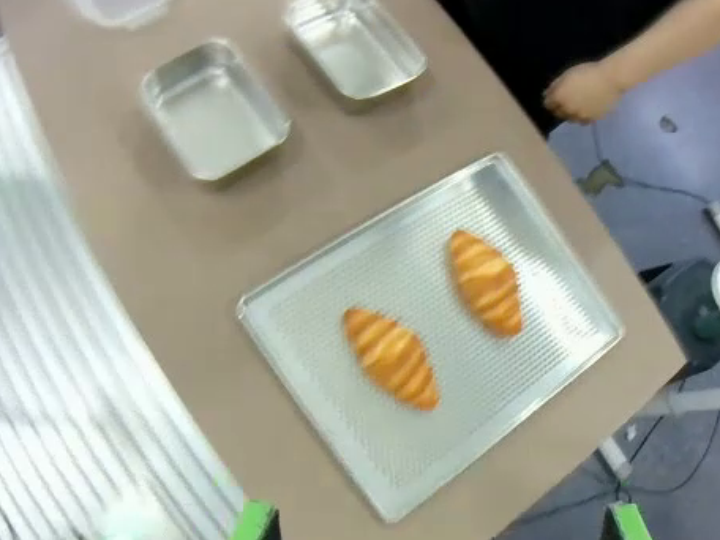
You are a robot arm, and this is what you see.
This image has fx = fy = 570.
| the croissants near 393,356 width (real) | 7.3 cm |
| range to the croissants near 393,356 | 61.6 cm |
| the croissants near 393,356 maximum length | 12.7 cm |
